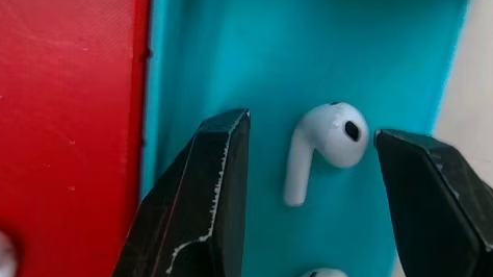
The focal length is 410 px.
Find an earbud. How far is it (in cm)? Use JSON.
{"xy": [323, 143], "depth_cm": 10.0}
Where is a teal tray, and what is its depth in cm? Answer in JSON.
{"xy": [230, 29], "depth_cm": 9.9}
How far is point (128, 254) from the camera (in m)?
0.06
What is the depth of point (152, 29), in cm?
7.5
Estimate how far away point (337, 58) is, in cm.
10.5
